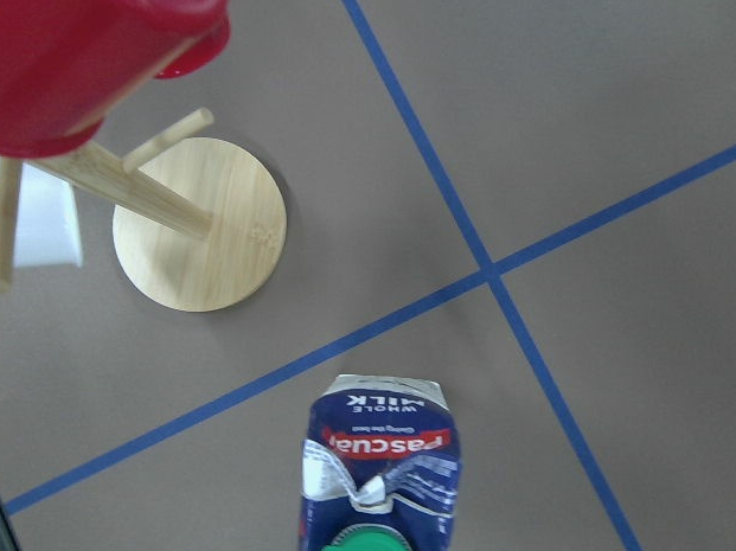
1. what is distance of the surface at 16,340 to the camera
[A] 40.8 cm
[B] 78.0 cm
[A]
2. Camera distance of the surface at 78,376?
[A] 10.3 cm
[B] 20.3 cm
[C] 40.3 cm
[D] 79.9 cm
[C]
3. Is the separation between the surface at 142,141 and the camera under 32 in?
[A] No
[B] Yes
[B]
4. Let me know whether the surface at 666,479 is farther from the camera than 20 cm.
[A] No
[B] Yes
[B]
